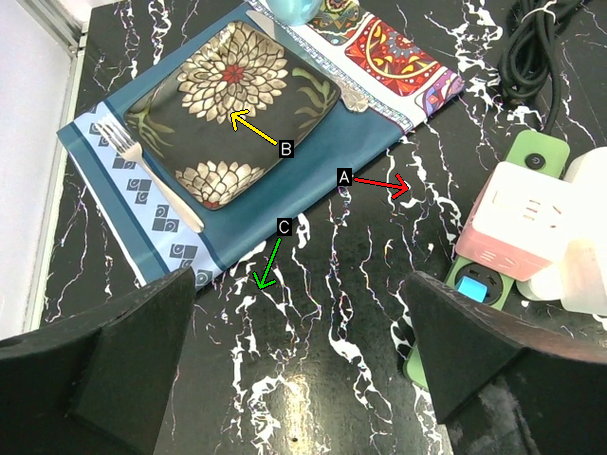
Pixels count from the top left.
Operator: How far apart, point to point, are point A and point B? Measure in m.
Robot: My estimate is 0.213 m.
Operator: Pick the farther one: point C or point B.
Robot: It would be point B.
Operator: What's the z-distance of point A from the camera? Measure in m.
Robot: Around 0.368 m.
